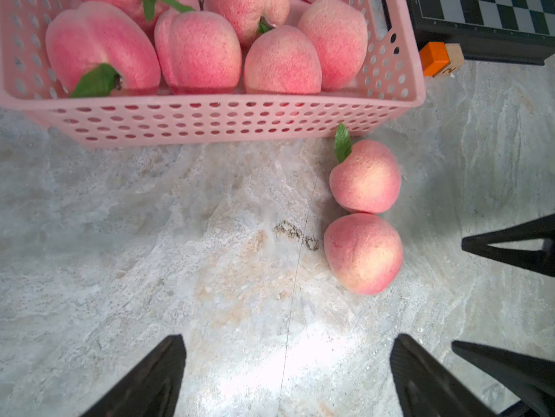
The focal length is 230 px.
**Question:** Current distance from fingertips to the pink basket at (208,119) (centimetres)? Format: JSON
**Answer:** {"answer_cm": 17.1}

